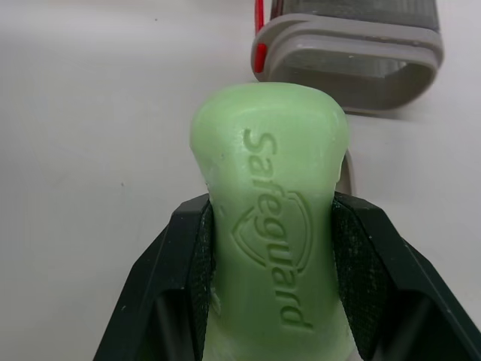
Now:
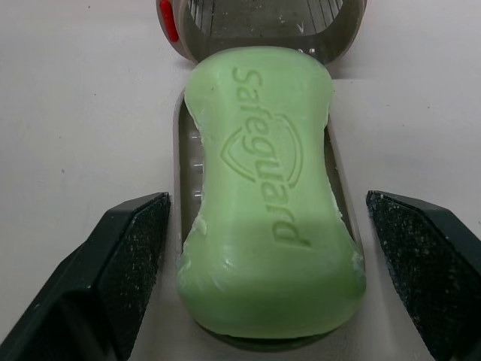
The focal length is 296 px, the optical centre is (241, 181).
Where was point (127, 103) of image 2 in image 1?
[184, 118]
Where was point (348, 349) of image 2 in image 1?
out of view
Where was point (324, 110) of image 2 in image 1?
moved
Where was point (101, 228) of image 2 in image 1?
on the gripper
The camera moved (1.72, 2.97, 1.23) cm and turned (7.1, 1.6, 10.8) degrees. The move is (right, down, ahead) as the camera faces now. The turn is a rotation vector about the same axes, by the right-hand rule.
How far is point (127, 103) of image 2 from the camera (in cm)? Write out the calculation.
In image 1: (184, 118)
Lens distortion: small
Corrected for the turn = (184, 118) rotated by (-7.1, -1.6, -10.8) degrees = (169, 167)
Disparity in y = 167 - 103 = 64 px
Pixels from centre = 167 - 181 = -14 px
Depth = (focal length * move down - pixels from centre * move ahead) / disparity = (296 * 2.97 - (-14) * 1.23) / 64 = (879.12 - (-17.22)) / 64 = 896.34 / 64 = 14.0 cm
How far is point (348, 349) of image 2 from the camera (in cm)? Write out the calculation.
In image 1: out of view, so can't triangulate
Depth ≈ 8.9 cm
